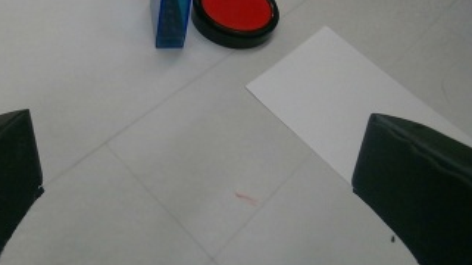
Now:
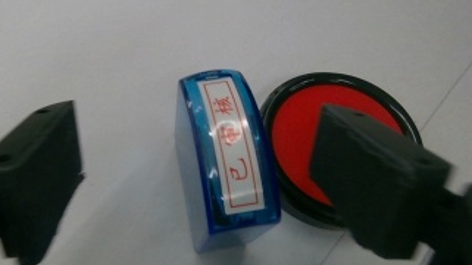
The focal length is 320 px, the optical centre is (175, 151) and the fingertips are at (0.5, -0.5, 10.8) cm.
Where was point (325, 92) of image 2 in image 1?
out of view
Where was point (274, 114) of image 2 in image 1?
out of view
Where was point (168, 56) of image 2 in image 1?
out of view
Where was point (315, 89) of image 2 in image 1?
out of view
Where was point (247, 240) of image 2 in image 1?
[184, 45]
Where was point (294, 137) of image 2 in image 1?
[212, 2]
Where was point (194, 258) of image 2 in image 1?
[155, 50]
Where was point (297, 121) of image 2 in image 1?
out of view
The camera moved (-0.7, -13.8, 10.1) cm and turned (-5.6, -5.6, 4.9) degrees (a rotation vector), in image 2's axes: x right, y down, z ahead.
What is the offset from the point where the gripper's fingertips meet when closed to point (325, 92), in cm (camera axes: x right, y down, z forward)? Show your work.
In image 1: out of view, so can't triangulate
Estimated depth: about 13.9 cm
Right of the camera = (x - centre x) * depth / focal length = (325 - 175) * 13.9 / 320 = 6.5 cm
Down from the camera = (y - centre y) * depth / focal length = (92 - 151) * 13.9 / 320 = -2.6 cm
Offset = (right, down, depth) - fingertips = (6.5, -2.6, 13.9) - (0.5, -0.5, 10.8) = (6.0, -2.1, 3.1) cm
Between the fingers? no
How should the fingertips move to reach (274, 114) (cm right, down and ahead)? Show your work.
In image 1: out of view, so can't triangulate
Estimated depth: about 13.5 cm
Right of the camera = (x - centre x) * depth / focal length = (274 - 175) * 13.5 / 320 = 4.2 cm
Down from the camera = (y - centre y) * depth / focal length = (114 - 151) * 13.5 / 320 = -1.6 cm
Offset = (right, down, depth) - fingertips = (4.2, -1.6, 13.5) - (0.5, -0.5, 10.8) = (3.7, -1.1, 2.7) cm
Between the fingers? no
